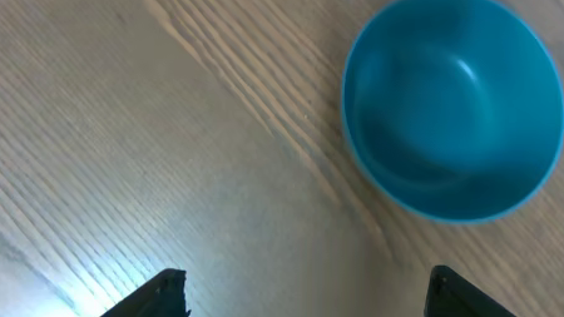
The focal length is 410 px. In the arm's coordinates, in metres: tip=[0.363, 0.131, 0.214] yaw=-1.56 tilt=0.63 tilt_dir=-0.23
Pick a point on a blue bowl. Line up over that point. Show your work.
Blue bowl: pixel (454, 99)
Where the gripper would land: (246, 230)
Gap right in the image ≈ 0.175 m
Gap up in the image ≈ 0.111 m
Image right, in the arm's axes = (cos(yaw), sin(yaw)) = (cos(-1.56), sin(-1.56)) = (0.011, -1.000)
Image up, in the arm's axes = (-sin(yaw), cos(yaw)) = (1.000, 0.011)
Move = gap right * image right + gap up * image up = 0.175 * (0.011, -1.000) + 0.111 * (1.000, 0.011) = (0.113, -0.174) m
New position = tip + move = (0.363, 0.131) + (0.113, -0.174) = (0.476, -0.043) m
Length of the move = sqrt(0.113^2 + (-0.174)^2) = 0.207 m
Lined up before moving (within 0.02 m)? 0.207 >= 0.02, so no
